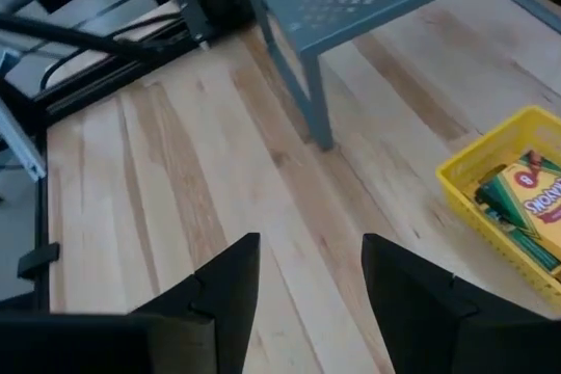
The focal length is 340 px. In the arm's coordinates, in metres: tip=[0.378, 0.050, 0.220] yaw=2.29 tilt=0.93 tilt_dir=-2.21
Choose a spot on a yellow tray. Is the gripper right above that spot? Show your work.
Yellow tray: pixel (532, 130)
Going straight down, the gripper lands at: (362, 338)
Error right in the picture: about 0.177 m
Error up in the picture: about 0.166 m
Picture right, in the arm's axes = (cos(yaw), sin(yaw)) = (cos(2.29), sin(2.29)) = (-0.659, 0.752)
Picture up, in the arm's axes = (-sin(yaw), cos(yaw)) = (-0.752, -0.659)
Move = error right * picture right + error up * picture up = 0.177 * (-0.659, 0.752) + 0.166 * (-0.752, -0.659) = (-0.241, 0.024) m
Target = tip + move = (0.378, 0.050) + (-0.241, 0.024) = (0.137, 0.074) m
Distance to move = sqrt((-0.241)^2 + 0.024^2) = 0.242 m
Lined up (within 0.02 m)? 0.242 >= 0.02, so no
